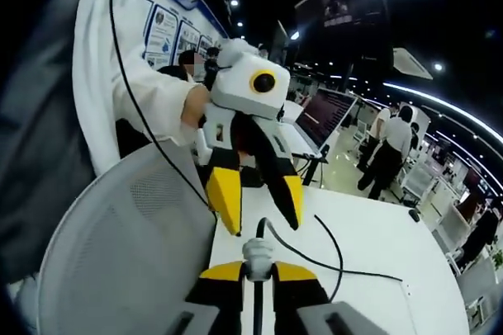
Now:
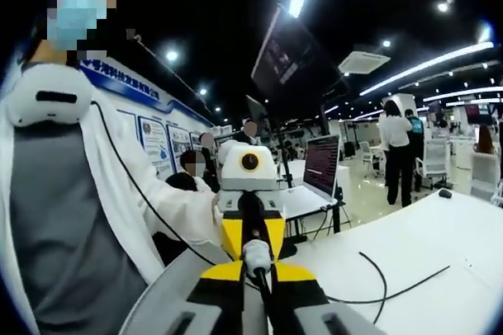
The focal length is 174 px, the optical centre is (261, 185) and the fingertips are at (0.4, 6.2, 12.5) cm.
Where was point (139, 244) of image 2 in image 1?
[99, 124]
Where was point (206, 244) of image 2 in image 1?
[167, 141]
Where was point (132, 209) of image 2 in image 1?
[104, 82]
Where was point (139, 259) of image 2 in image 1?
[94, 141]
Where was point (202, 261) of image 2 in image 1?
[165, 161]
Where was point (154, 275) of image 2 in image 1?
[105, 162]
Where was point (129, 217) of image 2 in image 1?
[97, 90]
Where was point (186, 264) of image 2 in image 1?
[145, 161]
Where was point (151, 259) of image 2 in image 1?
[108, 143]
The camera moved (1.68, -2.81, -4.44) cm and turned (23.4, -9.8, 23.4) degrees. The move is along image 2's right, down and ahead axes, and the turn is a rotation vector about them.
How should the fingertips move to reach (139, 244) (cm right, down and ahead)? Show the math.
Same point in image 1: (99, 124)
Lens distortion: too large to triangulate
Depth ≈ 22.0 cm
Right of the camera ≈ -19.8 cm
Down from the camera ≈ 9.6 cm
From the fingertips = (right, down, depth) - fingertips = (-19.8, 9.6, 22.0) - (0.4, 6.2, 12.5) = (-20.2, 3.4, 9.5) cm
If I closed now, would that point be between the fingertips? no
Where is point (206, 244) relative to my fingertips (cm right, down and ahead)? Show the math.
Same point in image 1: (167, 141)
Lens distortion: too large to triangulate
Depth ≈ 35.1 cm
Right of the camera ≈ -12.0 cm
Down from the camera ≈ 12.8 cm
From the fingertips = (right, down, depth) - fingertips = (-12.0, 12.8, 35.1) - (0.4, 6.2, 12.5) = (-12.4, 6.6, 22.6) cm
If I closed now, would that point be between the fingertips? no
